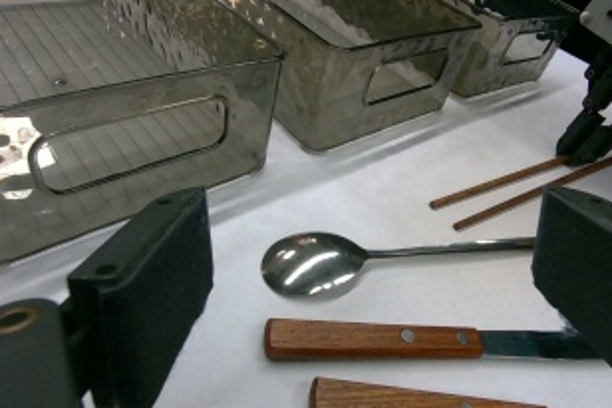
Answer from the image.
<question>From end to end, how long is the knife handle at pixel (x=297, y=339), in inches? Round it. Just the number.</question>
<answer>4</answer>
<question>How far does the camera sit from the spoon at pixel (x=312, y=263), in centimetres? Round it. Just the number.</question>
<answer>22</answer>
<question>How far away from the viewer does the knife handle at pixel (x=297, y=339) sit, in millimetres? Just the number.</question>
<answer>177</answer>
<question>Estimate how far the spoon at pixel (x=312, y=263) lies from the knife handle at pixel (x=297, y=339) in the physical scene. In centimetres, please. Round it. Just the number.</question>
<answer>5</answer>
